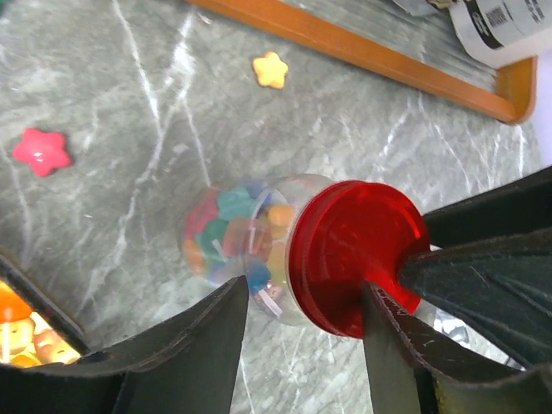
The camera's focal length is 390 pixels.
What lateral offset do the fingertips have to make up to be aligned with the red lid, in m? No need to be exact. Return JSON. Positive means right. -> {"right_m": 0.02}
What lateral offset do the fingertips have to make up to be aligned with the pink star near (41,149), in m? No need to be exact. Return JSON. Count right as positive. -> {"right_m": -0.13}
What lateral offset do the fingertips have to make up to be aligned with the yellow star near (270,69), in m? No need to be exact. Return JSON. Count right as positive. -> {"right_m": -0.03}
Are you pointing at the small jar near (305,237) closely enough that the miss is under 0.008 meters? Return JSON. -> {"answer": false}
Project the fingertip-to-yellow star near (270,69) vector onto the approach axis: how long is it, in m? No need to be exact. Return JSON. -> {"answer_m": 0.17}
